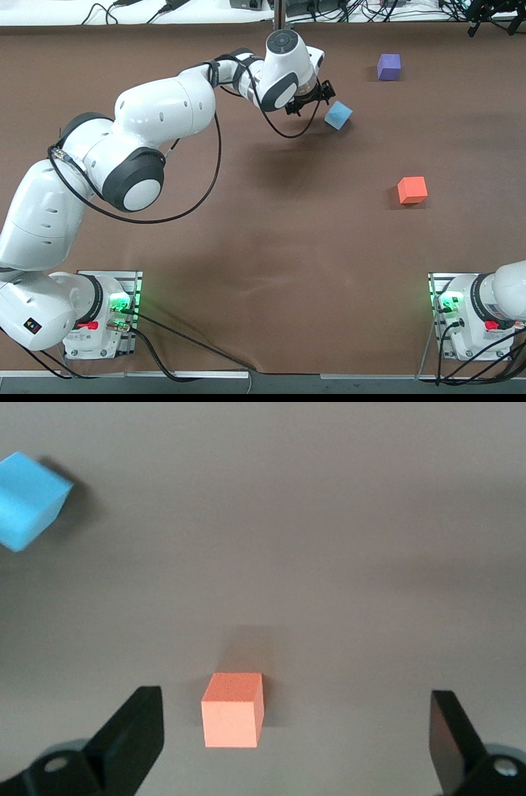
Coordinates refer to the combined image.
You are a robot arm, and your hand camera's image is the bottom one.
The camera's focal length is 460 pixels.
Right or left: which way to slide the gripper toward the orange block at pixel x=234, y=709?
left
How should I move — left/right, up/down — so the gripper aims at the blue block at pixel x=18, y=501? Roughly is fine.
left by 11 in, then up by 2 in
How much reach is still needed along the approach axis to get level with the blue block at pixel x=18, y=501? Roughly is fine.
approximately 11 in
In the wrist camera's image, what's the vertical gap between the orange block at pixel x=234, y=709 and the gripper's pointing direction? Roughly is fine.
down by 7 in
